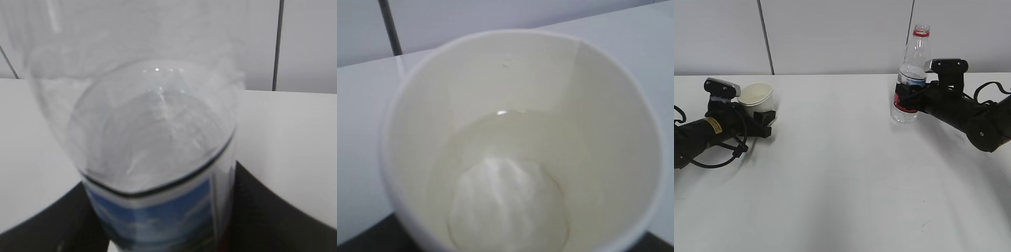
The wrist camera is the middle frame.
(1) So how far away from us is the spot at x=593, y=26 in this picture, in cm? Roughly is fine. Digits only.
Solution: 33
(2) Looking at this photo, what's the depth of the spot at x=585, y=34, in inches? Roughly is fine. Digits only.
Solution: 12
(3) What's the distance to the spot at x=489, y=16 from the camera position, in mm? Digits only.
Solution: 290
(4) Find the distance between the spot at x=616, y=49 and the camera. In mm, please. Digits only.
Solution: 278
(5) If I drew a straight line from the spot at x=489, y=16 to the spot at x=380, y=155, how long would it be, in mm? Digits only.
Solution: 198
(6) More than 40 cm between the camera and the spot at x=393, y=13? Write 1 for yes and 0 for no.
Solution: 0
